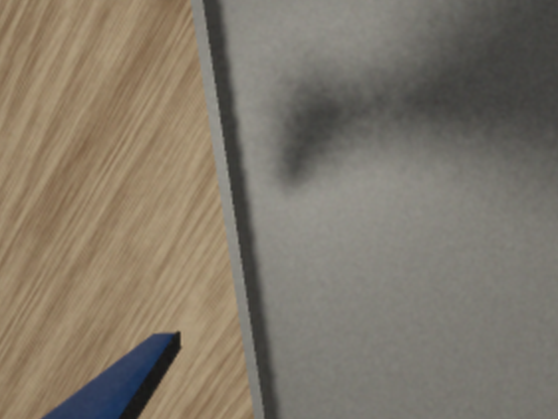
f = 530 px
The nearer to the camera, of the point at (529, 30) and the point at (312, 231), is the point at (529, 30).
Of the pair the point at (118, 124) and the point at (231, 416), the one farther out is the point at (231, 416).
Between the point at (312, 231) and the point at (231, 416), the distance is 3.2 inches.
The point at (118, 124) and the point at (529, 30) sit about 5.3 inches from each other.
